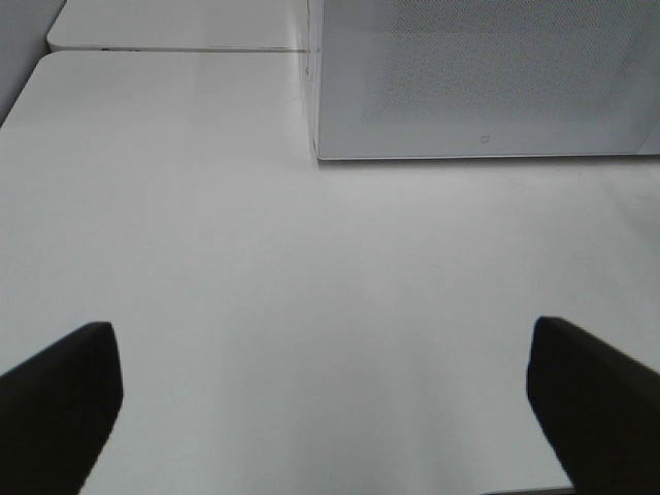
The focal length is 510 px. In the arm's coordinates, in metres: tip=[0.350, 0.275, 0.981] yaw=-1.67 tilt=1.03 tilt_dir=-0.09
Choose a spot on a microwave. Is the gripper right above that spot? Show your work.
Microwave: at (486, 81)
Spot straight below the gripper: below the image
Error right in the image ≈ 0.147 m
Error up in the image ≈ 0.347 m
Image right, in the arm's axes = (cos(yaw), sin(yaw)) = (cos(-1.67), sin(-1.67)) = (-0.099, -0.995)
Image up, in the arm's axes = (-sin(yaw), cos(yaw)) = (0.995, -0.099)
Move = error right × image right + error up × image up = 0.147 × (-0.099, -0.995) + 0.347 × (0.995, -0.099) = (0.331, -0.181) m
Goal = tip + move = (0.350, 0.275) + (0.331, -0.181) = (0.681, 0.094) m
Distance to move = √(0.331² + (-0.181)²) = 0.377 m
Lined up (within 0.02 m)? 0.377 ≥ 0.02, so no
